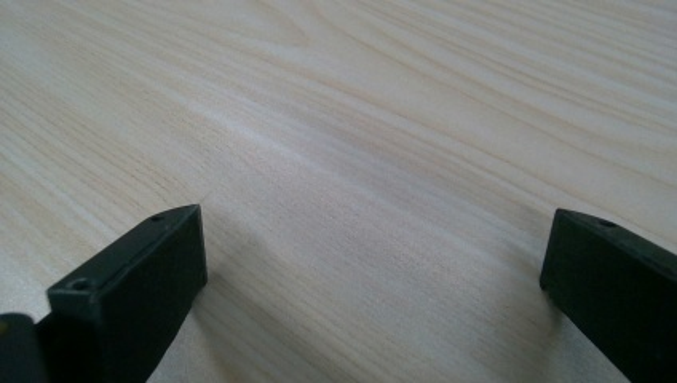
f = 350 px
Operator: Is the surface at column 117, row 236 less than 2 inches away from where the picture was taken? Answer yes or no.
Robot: No
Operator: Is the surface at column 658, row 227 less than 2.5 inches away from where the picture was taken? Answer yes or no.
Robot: No
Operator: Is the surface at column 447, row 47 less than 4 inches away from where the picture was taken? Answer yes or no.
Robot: No
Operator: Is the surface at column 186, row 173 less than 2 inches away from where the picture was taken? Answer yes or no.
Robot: No
